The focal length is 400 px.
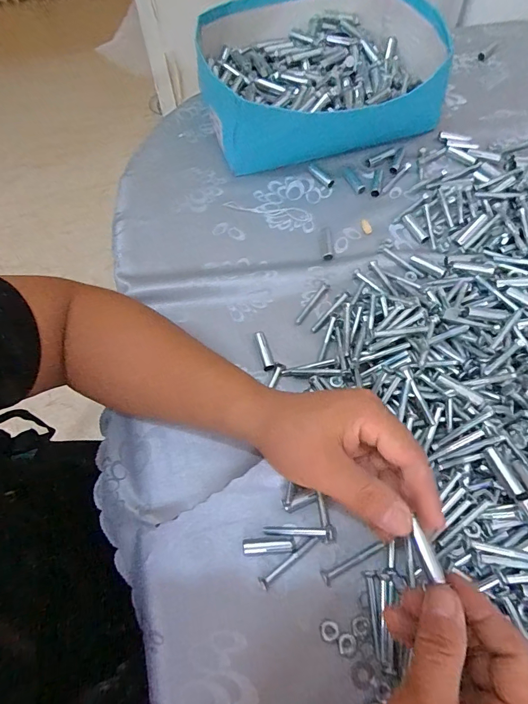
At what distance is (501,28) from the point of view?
63.6 cm

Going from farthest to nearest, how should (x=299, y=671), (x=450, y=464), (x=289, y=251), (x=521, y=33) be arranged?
1. (x=521, y=33)
2. (x=289, y=251)
3. (x=450, y=464)
4. (x=299, y=671)

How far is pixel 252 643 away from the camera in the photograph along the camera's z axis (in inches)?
11.72

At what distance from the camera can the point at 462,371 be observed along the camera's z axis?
35.2 cm

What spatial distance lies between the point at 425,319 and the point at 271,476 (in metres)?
0.202

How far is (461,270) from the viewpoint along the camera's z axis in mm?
421

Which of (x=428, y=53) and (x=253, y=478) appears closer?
(x=253, y=478)

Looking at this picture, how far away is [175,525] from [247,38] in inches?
24.82

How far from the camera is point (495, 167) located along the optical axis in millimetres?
490

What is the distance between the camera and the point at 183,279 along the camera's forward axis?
1.430 feet

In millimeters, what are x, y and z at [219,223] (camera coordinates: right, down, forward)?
(-52, -152, 477)

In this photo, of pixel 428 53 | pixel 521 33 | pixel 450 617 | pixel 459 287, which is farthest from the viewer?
pixel 521 33

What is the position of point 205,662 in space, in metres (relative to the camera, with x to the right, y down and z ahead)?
(-0.043, 0.226, 0.293)

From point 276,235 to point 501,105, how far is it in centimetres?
37.9

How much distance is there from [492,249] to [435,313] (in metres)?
0.128

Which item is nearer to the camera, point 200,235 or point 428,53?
point 200,235

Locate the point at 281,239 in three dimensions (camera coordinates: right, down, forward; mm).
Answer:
(20, -129, 462)

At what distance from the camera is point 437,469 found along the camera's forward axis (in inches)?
13.29

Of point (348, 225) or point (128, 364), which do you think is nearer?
point (128, 364)

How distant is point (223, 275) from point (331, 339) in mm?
137

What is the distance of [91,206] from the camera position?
5.075 ft

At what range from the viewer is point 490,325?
0.381 m

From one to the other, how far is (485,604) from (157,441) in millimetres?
268
